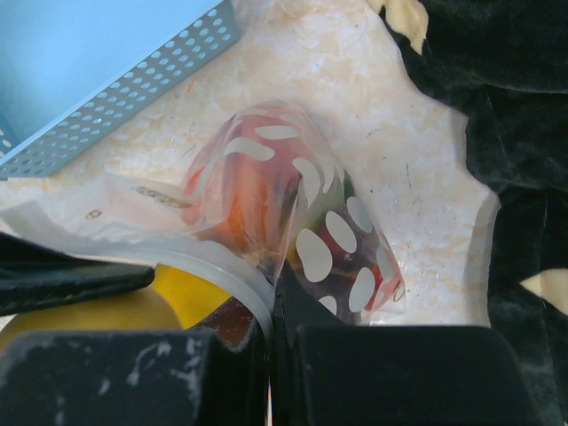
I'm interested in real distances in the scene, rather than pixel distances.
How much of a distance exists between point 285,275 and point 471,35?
25.8cm

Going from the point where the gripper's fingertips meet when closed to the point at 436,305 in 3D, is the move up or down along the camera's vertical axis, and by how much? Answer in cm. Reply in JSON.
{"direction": "down", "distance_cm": 7.0}

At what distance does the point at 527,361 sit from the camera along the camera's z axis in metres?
0.290

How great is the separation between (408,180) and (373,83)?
10.3 centimetres

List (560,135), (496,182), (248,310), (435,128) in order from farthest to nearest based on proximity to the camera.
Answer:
(435,128) > (496,182) > (560,135) > (248,310)

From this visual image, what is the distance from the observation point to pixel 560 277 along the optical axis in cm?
27.1

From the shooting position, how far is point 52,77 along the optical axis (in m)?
0.377

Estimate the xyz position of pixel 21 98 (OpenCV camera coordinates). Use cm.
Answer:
(-29.1, -13.1, 38.1)

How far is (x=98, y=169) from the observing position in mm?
378

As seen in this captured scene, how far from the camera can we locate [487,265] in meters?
0.341

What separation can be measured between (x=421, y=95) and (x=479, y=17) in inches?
3.73

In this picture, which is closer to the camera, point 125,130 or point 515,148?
point 515,148

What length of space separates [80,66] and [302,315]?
16.20 inches

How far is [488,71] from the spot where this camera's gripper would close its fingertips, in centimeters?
23.6

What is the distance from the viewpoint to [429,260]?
34.7 centimetres

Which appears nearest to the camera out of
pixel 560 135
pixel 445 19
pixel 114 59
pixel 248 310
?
pixel 248 310

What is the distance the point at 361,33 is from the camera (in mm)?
346

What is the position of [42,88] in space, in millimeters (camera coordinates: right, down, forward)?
(-266, -141, 379)

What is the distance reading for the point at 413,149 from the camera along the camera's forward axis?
0.345 meters

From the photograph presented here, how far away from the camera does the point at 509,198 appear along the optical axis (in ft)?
1.035

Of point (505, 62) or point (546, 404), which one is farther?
point (546, 404)

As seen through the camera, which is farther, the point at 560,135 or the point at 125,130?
the point at 125,130

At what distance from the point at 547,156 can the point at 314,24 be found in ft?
0.794

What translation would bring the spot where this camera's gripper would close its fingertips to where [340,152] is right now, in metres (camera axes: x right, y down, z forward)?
(0.061, -0.085, 0.203)

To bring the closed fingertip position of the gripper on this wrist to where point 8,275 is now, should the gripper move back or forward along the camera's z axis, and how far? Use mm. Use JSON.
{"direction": "back", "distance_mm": 52}

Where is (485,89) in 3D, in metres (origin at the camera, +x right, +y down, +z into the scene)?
(0.169, -0.106, 0.289)

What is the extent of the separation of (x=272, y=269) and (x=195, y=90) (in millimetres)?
295
